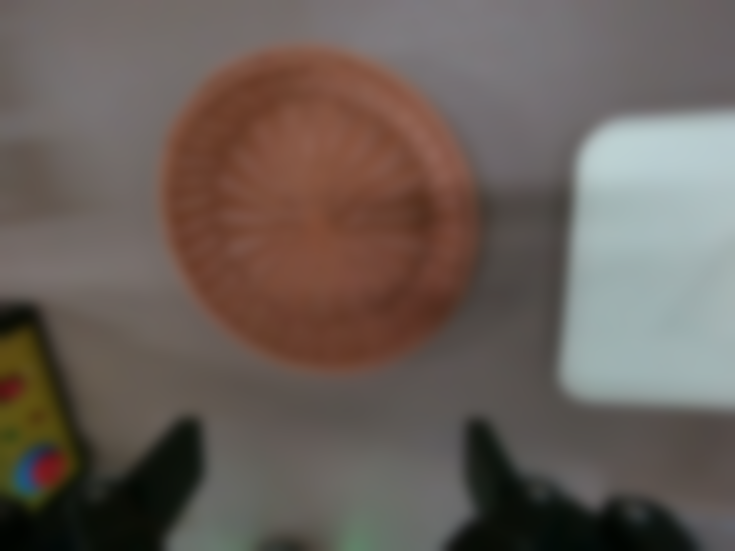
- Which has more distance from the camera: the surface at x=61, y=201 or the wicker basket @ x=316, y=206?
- The surface at x=61, y=201
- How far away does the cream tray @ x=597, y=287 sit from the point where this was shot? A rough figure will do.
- Approx. 411 mm
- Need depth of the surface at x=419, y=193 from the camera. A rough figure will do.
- Approx. 402 mm
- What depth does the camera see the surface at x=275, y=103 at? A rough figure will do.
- Approx. 397 mm
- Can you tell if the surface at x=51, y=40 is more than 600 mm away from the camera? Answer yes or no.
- No
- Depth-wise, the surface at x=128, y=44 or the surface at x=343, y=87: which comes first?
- The surface at x=343, y=87
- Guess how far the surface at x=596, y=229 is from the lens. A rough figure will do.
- Approx. 393 mm
